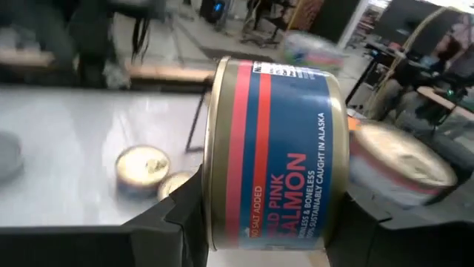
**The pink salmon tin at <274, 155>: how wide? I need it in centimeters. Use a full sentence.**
The width of the pink salmon tin at <274, 155> is 4.7 cm.

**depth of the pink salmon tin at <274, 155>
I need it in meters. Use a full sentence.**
Seen from the camera, the pink salmon tin at <274, 155> lies at a depth of 0.076 m.

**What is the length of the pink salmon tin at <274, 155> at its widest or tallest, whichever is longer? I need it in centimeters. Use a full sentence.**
The overall length of the pink salmon tin at <274, 155> works out to 7.1 cm.

